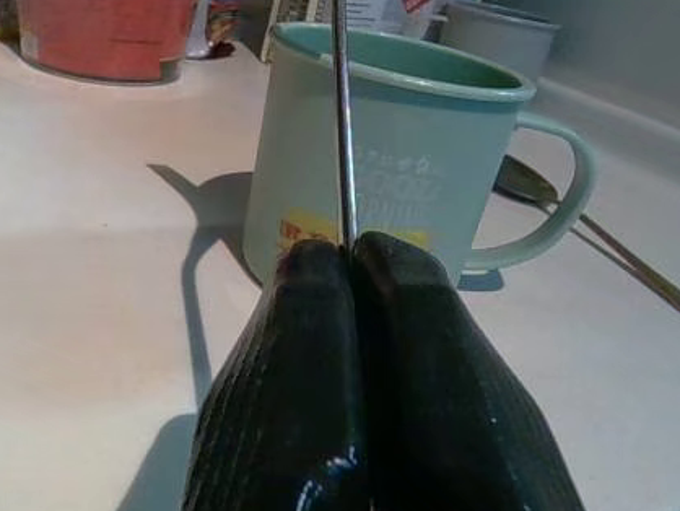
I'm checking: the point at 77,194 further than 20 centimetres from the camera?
Yes.
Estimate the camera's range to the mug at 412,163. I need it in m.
Approximately 0.180 metres.
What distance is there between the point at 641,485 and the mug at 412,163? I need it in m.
Approximately 0.106 metres.
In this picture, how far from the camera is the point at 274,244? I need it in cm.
Approximately 20.8 centimetres.
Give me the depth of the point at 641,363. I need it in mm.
Approximately 243 millimetres.
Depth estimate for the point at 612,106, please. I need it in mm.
Approximately 478 millimetres.
